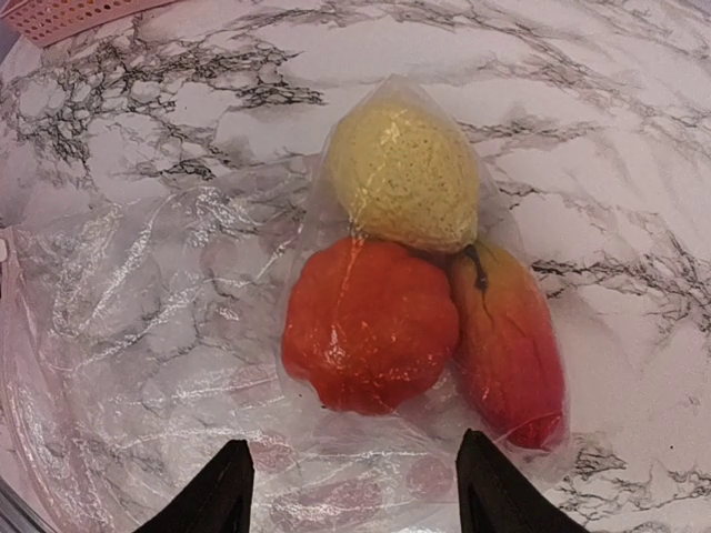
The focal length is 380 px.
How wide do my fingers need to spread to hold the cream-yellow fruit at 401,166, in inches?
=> Maybe 2.9 inches.
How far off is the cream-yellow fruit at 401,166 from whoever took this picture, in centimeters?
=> Somewhere near 15.4 centimeters.
